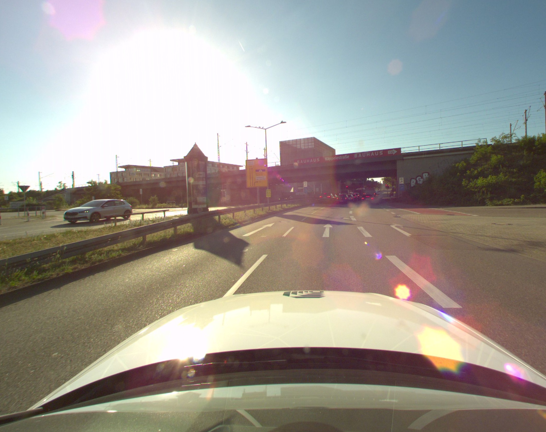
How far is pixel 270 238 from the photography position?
30.1 feet

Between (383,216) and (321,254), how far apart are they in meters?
11.8

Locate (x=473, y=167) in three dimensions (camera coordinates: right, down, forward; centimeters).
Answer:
(2289, -536, 2573)

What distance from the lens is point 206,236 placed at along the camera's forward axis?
33.1 ft

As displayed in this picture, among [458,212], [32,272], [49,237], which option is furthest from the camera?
[458,212]

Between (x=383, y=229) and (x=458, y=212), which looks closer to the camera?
(x=383, y=229)

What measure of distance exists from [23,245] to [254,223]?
8.64 meters

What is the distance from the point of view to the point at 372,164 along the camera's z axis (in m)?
38.2

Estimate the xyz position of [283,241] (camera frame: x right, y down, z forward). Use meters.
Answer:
(0.40, 0.84, 8.64)

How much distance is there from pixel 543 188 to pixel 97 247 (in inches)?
1183

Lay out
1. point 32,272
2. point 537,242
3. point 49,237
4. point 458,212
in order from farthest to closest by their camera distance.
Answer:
point 458,212, point 49,237, point 537,242, point 32,272

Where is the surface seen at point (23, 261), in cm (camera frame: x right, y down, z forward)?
(-472, 84, 542)

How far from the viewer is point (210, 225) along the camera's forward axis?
13.0 m

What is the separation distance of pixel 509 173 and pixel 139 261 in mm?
31505

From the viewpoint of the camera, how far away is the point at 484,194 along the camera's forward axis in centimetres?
2103

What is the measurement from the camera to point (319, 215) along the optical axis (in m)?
19.3

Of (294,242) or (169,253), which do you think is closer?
(169,253)

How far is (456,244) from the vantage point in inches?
278

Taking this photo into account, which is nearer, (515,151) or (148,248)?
(148,248)

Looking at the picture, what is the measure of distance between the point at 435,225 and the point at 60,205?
7319 cm

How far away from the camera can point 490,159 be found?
25279mm

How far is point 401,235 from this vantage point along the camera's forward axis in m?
8.78

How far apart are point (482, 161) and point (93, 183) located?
7430cm
